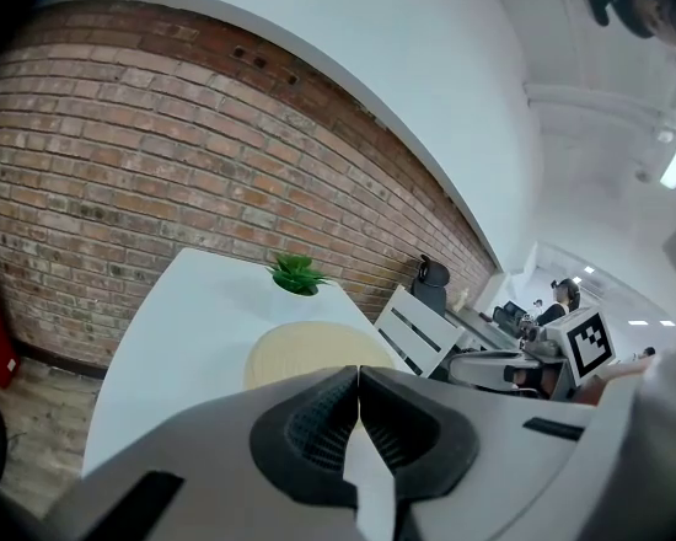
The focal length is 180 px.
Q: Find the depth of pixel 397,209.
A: Looks like 88.9 cm.
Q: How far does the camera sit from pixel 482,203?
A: The depth is 100.9 cm.
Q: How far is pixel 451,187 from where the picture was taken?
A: 83.5 cm, roughly.
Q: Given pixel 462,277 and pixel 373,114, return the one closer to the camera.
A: pixel 373,114
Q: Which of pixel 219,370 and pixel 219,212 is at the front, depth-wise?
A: The nearer one is pixel 219,370.
